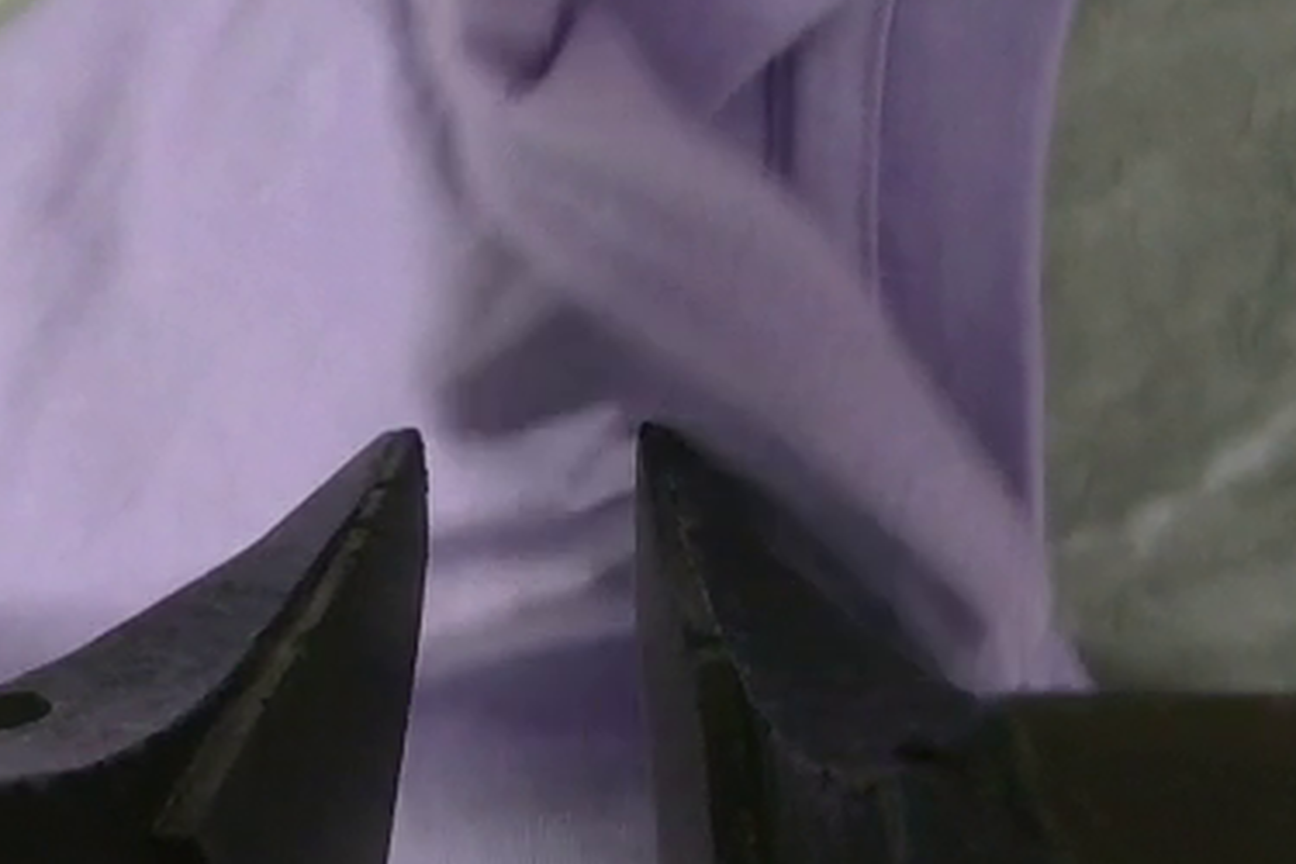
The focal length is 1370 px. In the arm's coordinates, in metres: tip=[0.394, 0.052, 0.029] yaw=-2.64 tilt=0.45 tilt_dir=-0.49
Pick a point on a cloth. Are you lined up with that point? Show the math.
Cloth: at (571, 77)
Spot straight below the gripper: (536, 443)
Error right in the image ≈ 0.005 m
Error up in the image ≈ 0.045 m
Image right, in the arm's axes = (cos(yaw), sin(yaw)) = (cos(-2.64), sin(-2.64)) = (-0.877, -0.481)
Image up, in the arm's axes = (-sin(yaw), cos(yaw)) = (0.481, -0.877)
Move = error right × image right + error up × image up = 0.005 × (-0.877, -0.481) + 0.045 × (0.481, -0.877) = (0.017, -0.042) m
New position = tip + move = (0.394, 0.052) + (0.017, -0.042) = (0.411, 0.010) m
Length of the move = √(0.017² + (-0.042)²) = 0.045 m
Lined up (within 0.02 m)? 0.045 ≥ 0.02, so no
